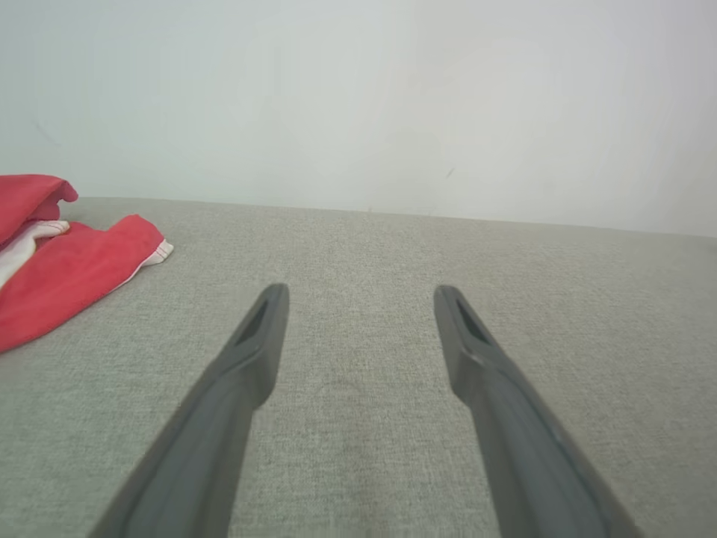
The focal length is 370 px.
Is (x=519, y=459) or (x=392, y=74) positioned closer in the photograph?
(x=519, y=459)

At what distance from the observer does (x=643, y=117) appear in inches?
22.87

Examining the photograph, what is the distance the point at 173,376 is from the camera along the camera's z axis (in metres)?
0.18

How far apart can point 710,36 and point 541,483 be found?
791mm

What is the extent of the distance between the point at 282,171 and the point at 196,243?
282 millimetres

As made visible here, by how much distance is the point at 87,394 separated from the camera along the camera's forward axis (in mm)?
165

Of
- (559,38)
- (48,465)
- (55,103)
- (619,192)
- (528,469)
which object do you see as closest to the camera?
(528,469)

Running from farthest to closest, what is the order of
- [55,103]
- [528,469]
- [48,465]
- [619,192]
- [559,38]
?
[619,192]
[559,38]
[55,103]
[48,465]
[528,469]

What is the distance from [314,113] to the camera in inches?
20.03

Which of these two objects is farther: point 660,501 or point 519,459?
point 660,501

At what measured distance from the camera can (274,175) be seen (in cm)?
54.4

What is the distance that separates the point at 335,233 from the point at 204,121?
29.9 cm

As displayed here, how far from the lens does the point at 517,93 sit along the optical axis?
536 mm

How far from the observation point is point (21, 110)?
450 millimetres

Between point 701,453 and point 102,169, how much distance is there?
681 mm

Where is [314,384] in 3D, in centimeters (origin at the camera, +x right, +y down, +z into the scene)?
(-2.3, 6.0, 18.5)

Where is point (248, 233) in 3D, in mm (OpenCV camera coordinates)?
(-98, -32, 317)

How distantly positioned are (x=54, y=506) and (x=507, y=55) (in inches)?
25.02

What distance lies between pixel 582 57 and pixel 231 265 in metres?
0.58

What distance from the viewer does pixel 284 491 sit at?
0.468 feet

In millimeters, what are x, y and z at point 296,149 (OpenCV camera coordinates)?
(-92, -176, 529)

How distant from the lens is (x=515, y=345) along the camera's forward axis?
228 millimetres

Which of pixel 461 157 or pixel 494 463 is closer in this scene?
pixel 494 463
